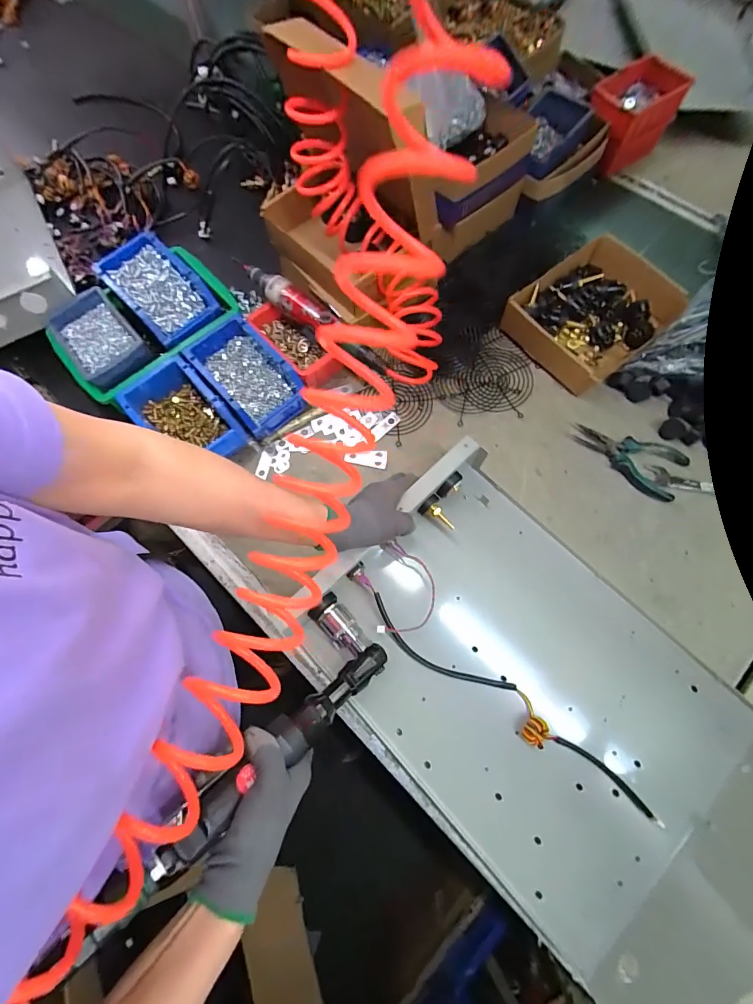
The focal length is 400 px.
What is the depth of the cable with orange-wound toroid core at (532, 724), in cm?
45.1
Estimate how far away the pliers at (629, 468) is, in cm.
55.4
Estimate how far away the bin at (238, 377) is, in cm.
58.6
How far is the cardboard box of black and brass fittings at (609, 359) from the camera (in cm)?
61.6
